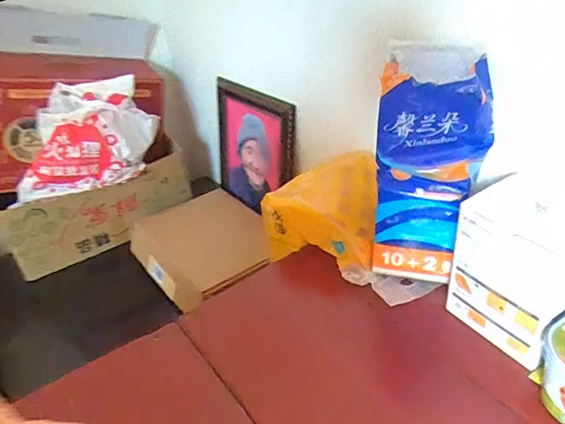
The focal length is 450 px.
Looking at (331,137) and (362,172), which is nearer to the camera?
(362,172)

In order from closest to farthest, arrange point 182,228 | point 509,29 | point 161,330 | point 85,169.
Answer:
1. point 161,330
2. point 85,169
3. point 182,228
4. point 509,29

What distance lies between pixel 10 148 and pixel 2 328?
681 millimetres

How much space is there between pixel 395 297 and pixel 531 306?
20.3cm

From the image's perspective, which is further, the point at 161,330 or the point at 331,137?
the point at 331,137

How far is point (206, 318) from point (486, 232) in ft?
1.44

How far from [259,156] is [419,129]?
26.23 inches

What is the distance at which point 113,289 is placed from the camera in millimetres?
1486

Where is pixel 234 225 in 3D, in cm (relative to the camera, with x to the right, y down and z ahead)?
(-14.7, 4.2, 140.3)

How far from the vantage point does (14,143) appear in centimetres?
118.0

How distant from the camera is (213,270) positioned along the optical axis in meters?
1.45

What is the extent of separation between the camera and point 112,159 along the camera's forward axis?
3.717ft

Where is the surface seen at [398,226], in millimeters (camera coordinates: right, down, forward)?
(180, 22, 699)

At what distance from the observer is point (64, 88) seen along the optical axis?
115.7 centimetres

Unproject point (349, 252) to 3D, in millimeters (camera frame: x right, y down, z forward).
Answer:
(115, 69, 771)

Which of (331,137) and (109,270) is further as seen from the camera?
(109,270)

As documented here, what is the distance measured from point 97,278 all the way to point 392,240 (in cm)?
109.0

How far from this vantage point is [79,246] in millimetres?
1253

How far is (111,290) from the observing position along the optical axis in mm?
1489

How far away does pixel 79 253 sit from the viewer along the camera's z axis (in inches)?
49.53

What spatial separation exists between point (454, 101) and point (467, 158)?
0.11m

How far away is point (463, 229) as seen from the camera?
1.873ft

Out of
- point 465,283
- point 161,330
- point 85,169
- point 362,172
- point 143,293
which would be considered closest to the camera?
point 465,283
